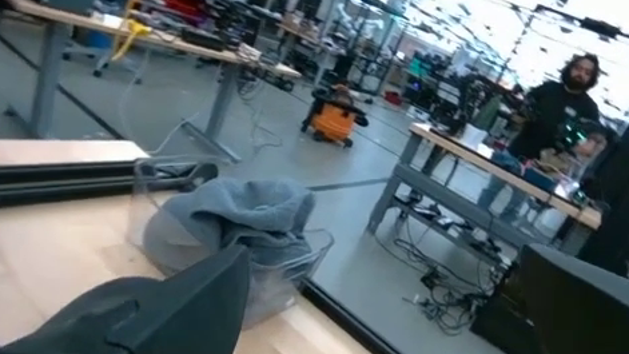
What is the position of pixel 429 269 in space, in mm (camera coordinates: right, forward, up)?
(800, 2896, -640)

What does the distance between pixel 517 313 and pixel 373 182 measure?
6.688 ft

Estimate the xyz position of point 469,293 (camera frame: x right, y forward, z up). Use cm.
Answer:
(99.0, 263.6, -74.1)

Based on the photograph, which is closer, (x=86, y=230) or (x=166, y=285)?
(x=166, y=285)

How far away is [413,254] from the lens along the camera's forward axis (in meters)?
3.01

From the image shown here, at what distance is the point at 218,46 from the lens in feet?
9.16

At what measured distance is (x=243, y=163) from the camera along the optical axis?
3.28 meters

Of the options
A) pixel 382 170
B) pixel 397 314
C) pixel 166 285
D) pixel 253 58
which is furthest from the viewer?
pixel 382 170

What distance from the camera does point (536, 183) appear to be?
242.8 cm

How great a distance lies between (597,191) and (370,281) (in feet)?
5.18

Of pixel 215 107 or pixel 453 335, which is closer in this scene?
pixel 453 335

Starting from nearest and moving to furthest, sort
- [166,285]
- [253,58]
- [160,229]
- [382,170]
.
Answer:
[166,285] → [160,229] → [253,58] → [382,170]

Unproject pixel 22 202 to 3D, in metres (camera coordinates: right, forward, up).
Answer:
(-0.380, 0.570, -0.033)

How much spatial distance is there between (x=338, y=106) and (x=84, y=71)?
2.34 meters

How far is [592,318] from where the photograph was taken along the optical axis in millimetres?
74

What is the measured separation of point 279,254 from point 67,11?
2038 millimetres

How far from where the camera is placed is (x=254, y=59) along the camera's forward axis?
296.2cm

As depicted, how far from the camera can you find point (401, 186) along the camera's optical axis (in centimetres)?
321.8

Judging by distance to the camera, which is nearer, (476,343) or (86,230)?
(86,230)

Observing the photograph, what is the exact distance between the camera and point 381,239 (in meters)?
3.05

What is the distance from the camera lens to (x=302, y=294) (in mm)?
621

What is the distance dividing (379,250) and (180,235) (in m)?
2.49

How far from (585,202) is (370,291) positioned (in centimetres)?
138.4
